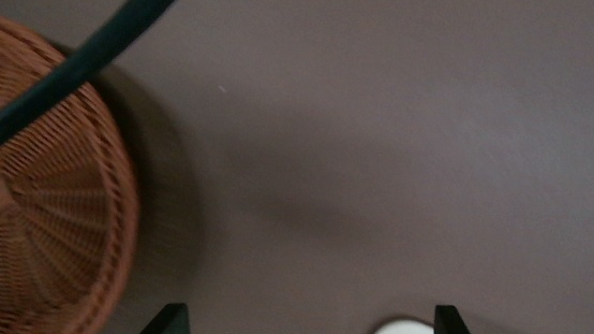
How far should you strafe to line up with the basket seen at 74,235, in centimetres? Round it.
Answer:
22cm to the left
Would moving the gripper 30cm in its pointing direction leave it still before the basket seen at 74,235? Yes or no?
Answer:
no
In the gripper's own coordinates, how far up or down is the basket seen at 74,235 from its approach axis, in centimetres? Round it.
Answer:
3cm down
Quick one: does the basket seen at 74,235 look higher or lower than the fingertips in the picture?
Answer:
higher
